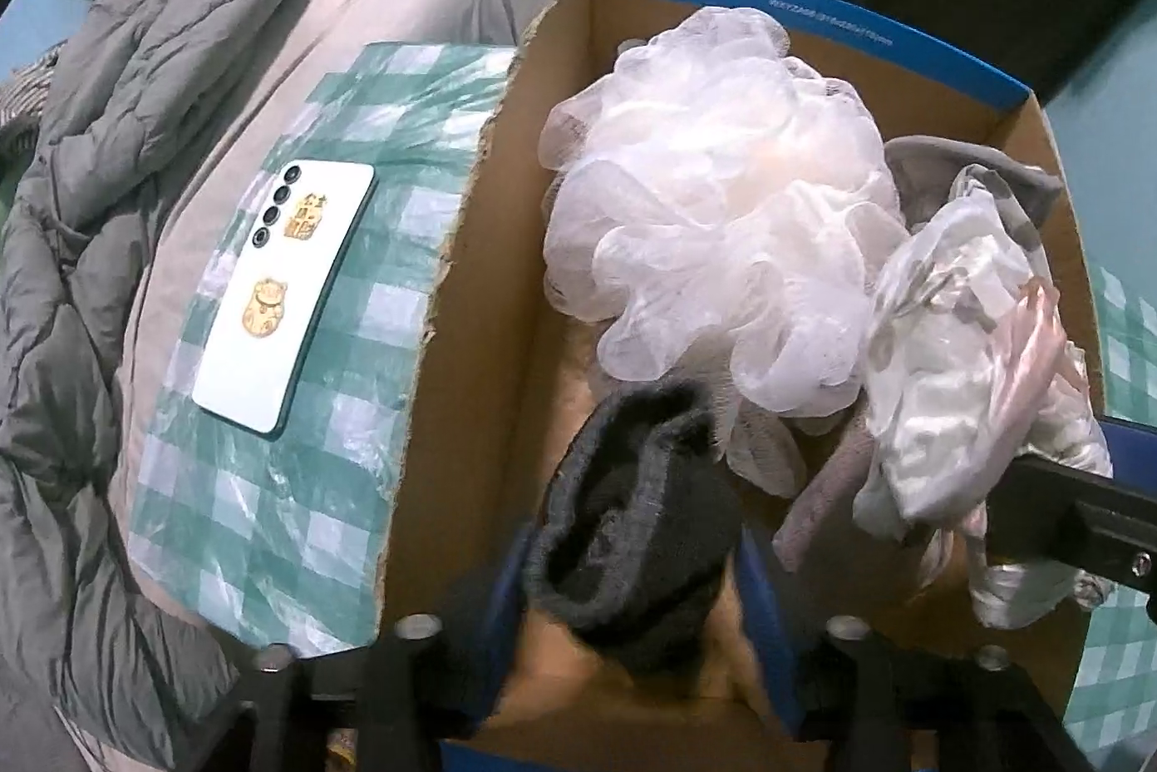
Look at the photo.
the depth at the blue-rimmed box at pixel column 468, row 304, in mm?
139 mm
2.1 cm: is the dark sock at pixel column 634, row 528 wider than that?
Yes
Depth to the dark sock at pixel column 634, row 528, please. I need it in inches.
4 in
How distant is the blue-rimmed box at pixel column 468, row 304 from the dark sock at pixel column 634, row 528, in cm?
8 cm
